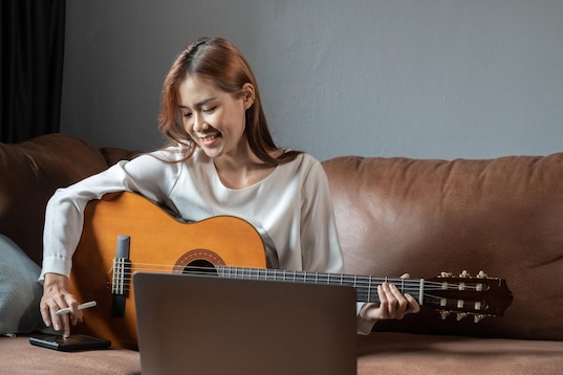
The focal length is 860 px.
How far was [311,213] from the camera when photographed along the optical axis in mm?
2097

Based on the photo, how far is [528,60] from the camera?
8.66ft

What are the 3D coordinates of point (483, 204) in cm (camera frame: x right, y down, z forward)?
(54, 5, 227)

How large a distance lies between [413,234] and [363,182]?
22 centimetres

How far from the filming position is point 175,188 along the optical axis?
2.11m

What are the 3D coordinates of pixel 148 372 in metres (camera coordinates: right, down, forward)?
(-0.19, 0.26, 1.20)

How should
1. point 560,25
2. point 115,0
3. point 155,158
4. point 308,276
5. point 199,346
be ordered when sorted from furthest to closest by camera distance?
point 115,0
point 560,25
point 155,158
point 308,276
point 199,346

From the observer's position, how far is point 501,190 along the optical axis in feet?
7.47

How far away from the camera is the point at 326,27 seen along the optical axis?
2846 millimetres

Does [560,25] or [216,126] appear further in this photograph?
[560,25]

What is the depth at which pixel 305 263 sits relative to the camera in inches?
82.6

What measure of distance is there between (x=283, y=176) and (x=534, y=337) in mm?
778

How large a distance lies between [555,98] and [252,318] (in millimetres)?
1781

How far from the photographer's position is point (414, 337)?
2.20 metres

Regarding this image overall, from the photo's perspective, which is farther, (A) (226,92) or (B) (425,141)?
(B) (425,141)

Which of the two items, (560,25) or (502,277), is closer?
(502,277)

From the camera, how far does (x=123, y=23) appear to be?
10.1 ft

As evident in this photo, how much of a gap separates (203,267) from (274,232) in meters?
0.21

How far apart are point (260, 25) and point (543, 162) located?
1102 millimetres

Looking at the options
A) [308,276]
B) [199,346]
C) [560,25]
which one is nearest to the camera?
[199,346]

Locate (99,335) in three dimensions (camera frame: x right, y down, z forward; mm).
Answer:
(-426, 346, 2006)

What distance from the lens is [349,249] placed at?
234cm

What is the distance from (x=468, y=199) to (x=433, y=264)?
0.20m
